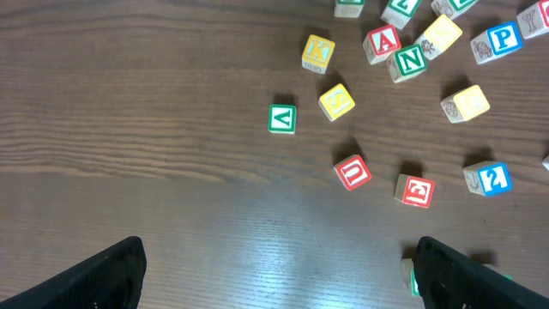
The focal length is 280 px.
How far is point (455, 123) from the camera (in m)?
0.323
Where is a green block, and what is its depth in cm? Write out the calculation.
Location: (283, 112)
Edge pixels: (281, 132), (283, 105)
Size in pixels = √((283 − 281)² + (132 − 105)²) = 27 px
True size ≈ 3.1 cm
Depth = focal length × true size ÷ size in pixels = 280 × 3.1 ÷ 27 = 32.1 cm
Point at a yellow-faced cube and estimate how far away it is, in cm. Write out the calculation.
Location: (336, 102)
Edge pixels: (323, 111), (348, 94)
Size in pixels = √((348 − 323)² + (111 − 94)²) = 30 px
True size ≈ 3.3 cm
Depth = focal length × true size ÷ size in pixels = 280 × 3.3 ÷ 30 = 30.8 cm
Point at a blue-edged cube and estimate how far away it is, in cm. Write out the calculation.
Location: (486, 175)
Edge pixels: (483, 162), (493, 195)
Size in pixels = √((493 − 483)² + (195 − 162)²) = 34 px
True size ≈ 3.6 cm
Depth = focal length × true size ÷ size in pixels = 280 × 3.6 ÷ 34 = 29.6 cm
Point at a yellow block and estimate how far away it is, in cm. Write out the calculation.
Location: (443, 33)
Edge pixels: (432, 43), (453, 22)
Size in pixels = √((453 − 432)² + (43 − 22)²) = 30 px
True size ≈ 3.2 cm
Depth = focal length × true size ÷ size in pixels = 280 × 3.2 ÷ 30 = 29.9 cm
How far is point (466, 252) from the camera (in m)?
0.329
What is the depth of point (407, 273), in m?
0.328
